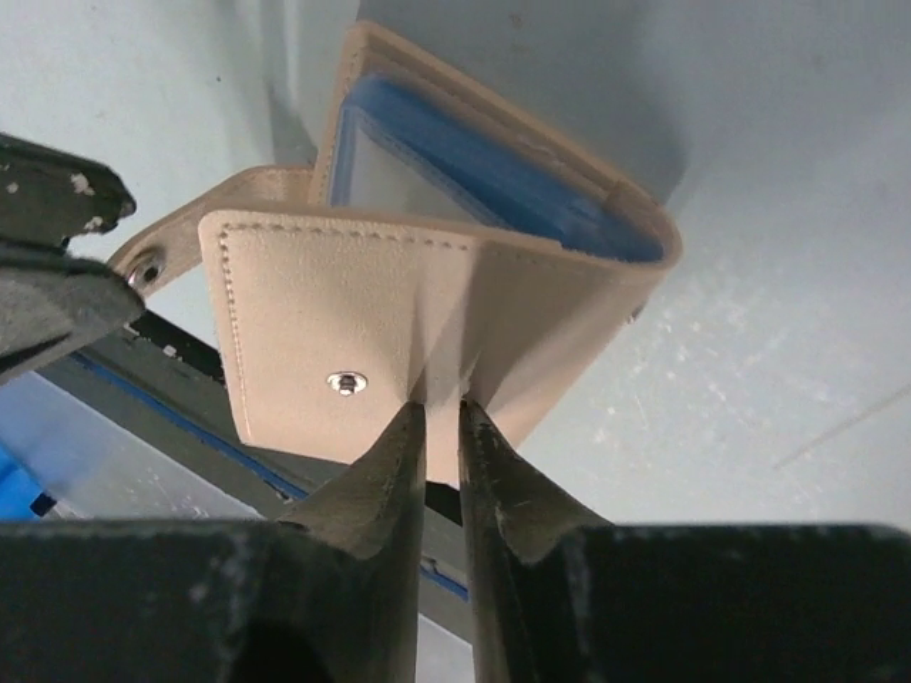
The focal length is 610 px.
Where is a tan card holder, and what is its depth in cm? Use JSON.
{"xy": [386, 306], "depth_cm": 12.0}
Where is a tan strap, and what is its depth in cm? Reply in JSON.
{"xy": [155, 256], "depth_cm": 13.4}
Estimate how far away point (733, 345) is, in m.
0.127
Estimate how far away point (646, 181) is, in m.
0.111
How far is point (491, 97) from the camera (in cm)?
11.3
